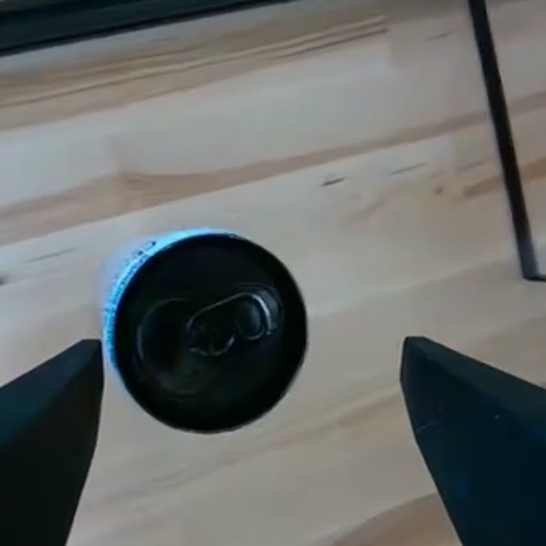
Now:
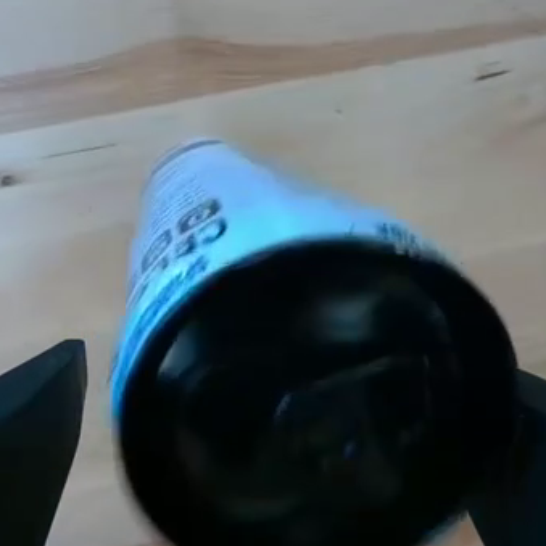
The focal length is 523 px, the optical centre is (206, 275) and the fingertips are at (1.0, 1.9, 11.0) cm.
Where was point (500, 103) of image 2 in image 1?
[341, 200]
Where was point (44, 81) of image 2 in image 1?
[23, 208]
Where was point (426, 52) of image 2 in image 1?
[285, 170]
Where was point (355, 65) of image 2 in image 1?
[238, 182]
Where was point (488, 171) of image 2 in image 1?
[343, 246]
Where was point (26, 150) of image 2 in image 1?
[10, 258]
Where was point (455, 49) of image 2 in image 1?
[304, 166]
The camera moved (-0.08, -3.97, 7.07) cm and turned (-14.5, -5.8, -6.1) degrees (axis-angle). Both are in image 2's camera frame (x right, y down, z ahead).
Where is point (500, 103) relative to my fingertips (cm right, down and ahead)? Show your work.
Match in image 1: (341, 200)
Lens distortion: small
Without the rotation = (341, 200) rotated by (14.5, 5.8, 6.1) degrees = (427, 72)
Shift in x = 427 - 500 = -73 px
Pixels from centre = 427 - 206 = 221 px
Depth = (focal length * move right - pixels from centre * move ahead) / shift = (523 * (-0.08) - 221 * 7.07) / (-73) = (-41.84 - 1562.47) / (-73) = -1604.31 / (-73) = 22.0 cm
Right of the camera = (x - centre x) * depth / focal length = (500 - 206) * 22.0 / 523 = 12.4 cm
Down from the camera = (y - centre y) * depth / focal length = (103 - 275) * 22.0 / 523 = -7.2 cm
Offset = (right, down, depth) - fingertips = (12.4, -7.2, 22.0) - (1.0, 1.9, 11.0) = (11.4, -9.1, 11.0) cm
Is that point where the fingertips would close? no
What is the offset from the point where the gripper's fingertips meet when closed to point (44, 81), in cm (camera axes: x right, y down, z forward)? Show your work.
Match in image 1: (23, 208)
Lens distortion: small
Without the rotation = (23, 208) rotated by (14.5, 5.8, 6.1) degrees = (86, 53)
Shift in x = 86 - 44 = 42 px
Pixels from centre = 86 - 206 = -120 px
Depth = (focal length * move right - pixels from centre * move ahead) / shift = (523 * (-0.08) - (-120) * 7.07) / 42 = (-41.84 - (-848.4)) / 42 = 806.56 / 42 = 19.2 cm
Right of the camera = (x - centre x) * depth / focal length = (44 - 206) * 19.2 / 523 = -5.9 cm
Down from the camera = (y - centre y) * depth / focal length = (81 - 275) * 19.2 / 523 = -7.1 cm
Offset = (right, down, depth) - fingertips = (-5.9, -7.1, 19.2) - (1.0, 1.9, 11.0) = (-6.9, -9.0, 8.2) cm
Is that point where the fingertips would close? no
